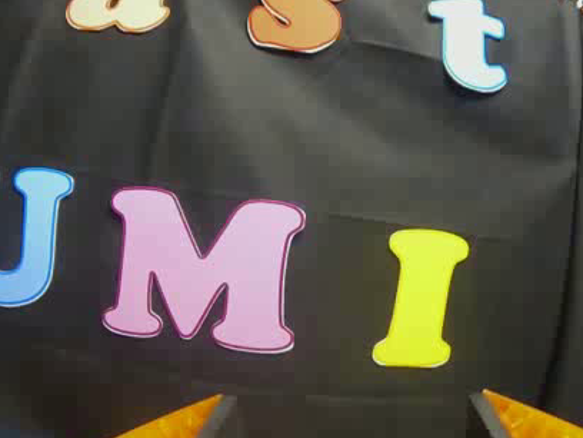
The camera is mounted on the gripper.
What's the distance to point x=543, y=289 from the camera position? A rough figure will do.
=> ~841 mm.
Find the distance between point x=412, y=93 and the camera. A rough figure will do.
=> ~856 mm.
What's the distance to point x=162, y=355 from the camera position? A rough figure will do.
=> ~786 mm.
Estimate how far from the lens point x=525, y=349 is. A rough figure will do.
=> ~826 mm.
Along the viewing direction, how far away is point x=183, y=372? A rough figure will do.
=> ~784 mm.
